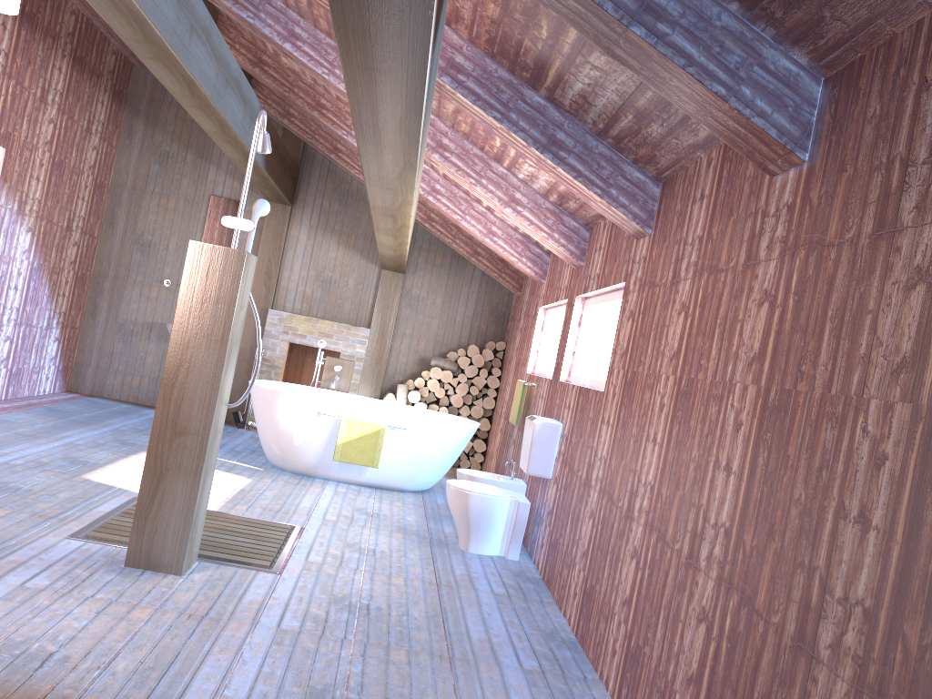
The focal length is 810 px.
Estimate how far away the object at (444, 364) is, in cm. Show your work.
Edges: (430, 360), (459, 369)
True size ≈ 33.1 cm
Size in the image = sqrt((459 - 430)^2 + (369 - 360)^2) = 30 px
Distance = focal length * true size / size in the image = 810 * 33.1 / 30 = 893.7 cm
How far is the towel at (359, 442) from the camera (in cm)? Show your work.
Edges: (336, 438), (382, 447)
True size ≈ 36.7 cm
Size in the image = sqrt((382 - 336)^2 + (447 - 438)^2) = 47 px
Distance = focal length * true size / size in the image = 810 * 36.7 / 47 = 632.5 cm
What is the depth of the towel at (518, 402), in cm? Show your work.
Edges: (523, 380), (513, 425)
True size ≈ 37.2 cm
Size in the image = sqrt((523 - 513)^2 + (425 - 380)^2) = 46 px
Distance = focal length * true size / size in the image = 810 * 37.2 / 46 = 655.0 cm
